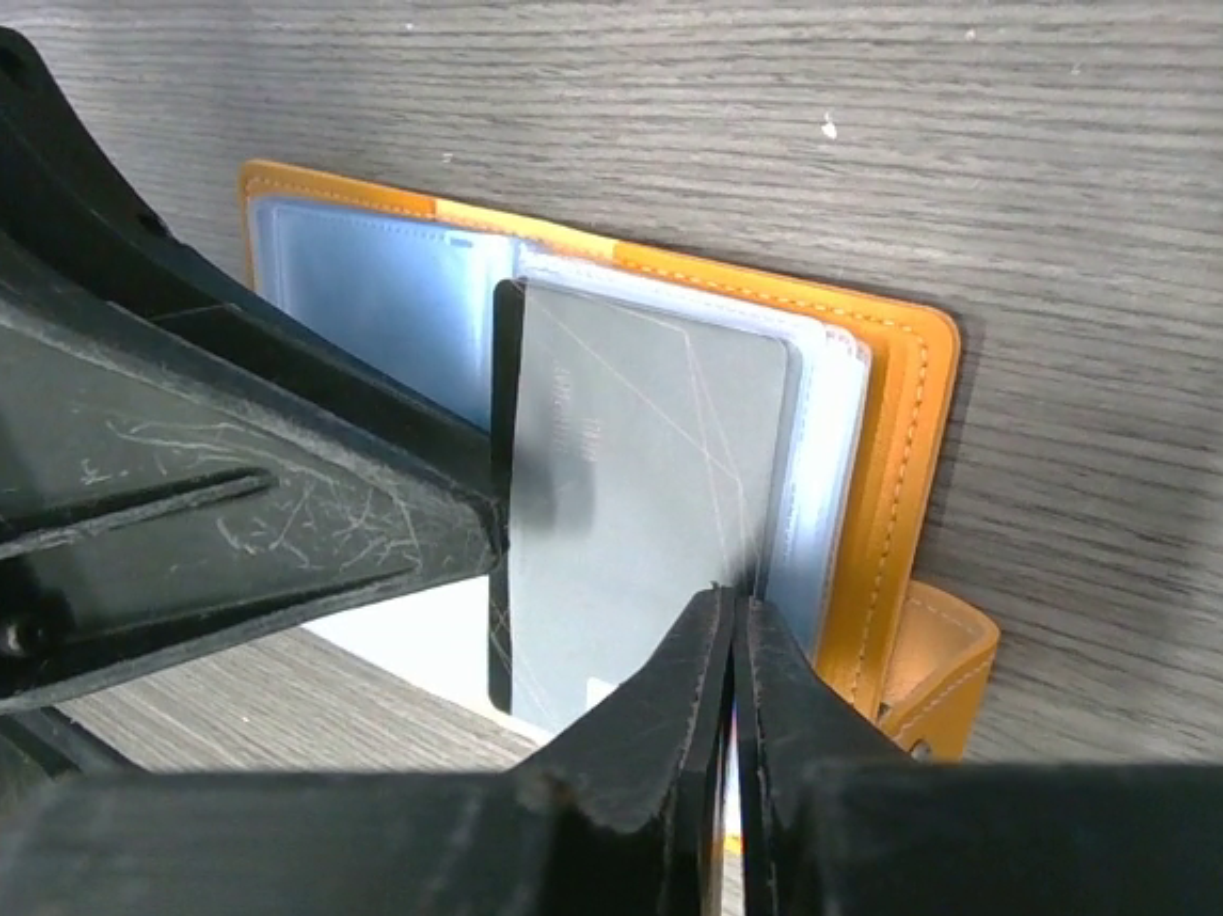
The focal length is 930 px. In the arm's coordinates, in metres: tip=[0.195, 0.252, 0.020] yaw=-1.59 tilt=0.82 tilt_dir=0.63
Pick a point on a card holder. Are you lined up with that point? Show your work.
Card holder: at (908, 650)
Spot straight below the gripper: (760, 601)
Error right in the picture ≈ 0.028 m
Error up in the picture ≈ -0.001 m
Picture right, in the arm's axes = (cos(yaw), sin(yaw)) = (cos(-1.59), sin(-1.59)) = (-0.019, -1.000)
Picture up, in the arm's axes = (-sin(yaw), cos(yaw)) = (1.000, -0.019)
Move = error right × picture right + error up × picture up = 0.028 × (-0.019, -1.000) + (-0.001) × (1.000, -0.019) = (-0.002, -0.028) m
Target = tip + move = (0.195, 0.252) + (-0.002, -0.028) = (0.193, 0.224) m
Length of the move = √((-0.002)² + (-0.028)²) = 0.028 m
Lined up (within 0.02 m)? 0.028 ≥ 0.02, so no
